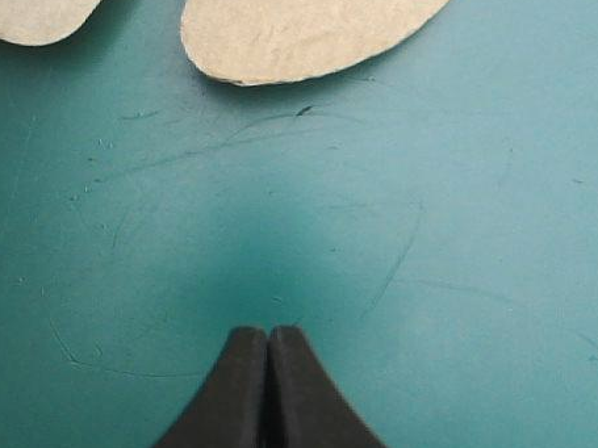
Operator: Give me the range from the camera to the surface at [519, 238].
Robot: 0.243 m
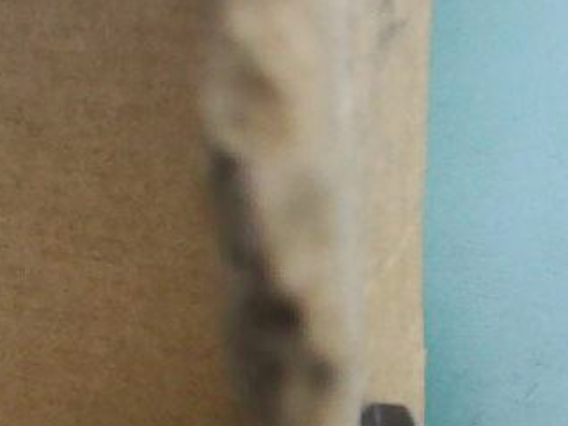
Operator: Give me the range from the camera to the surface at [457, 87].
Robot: 0.408 m
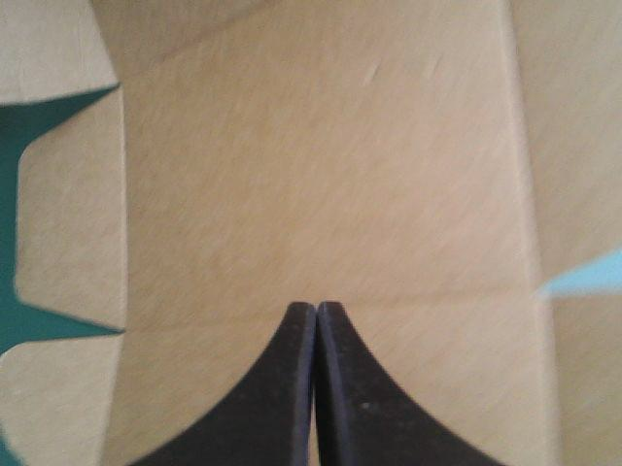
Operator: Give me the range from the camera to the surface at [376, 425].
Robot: 0.069 m
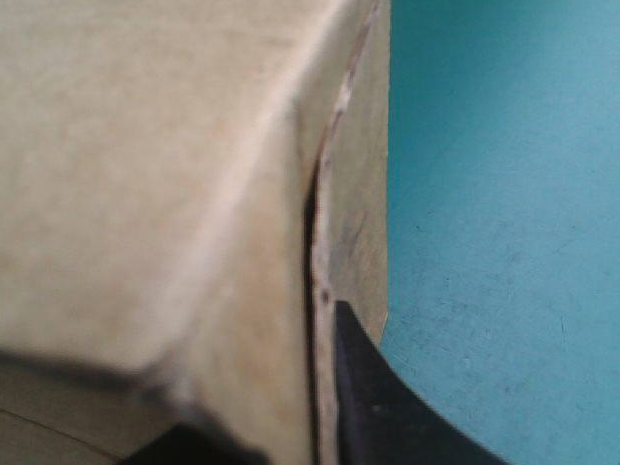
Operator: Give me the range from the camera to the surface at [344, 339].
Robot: 0.100 m
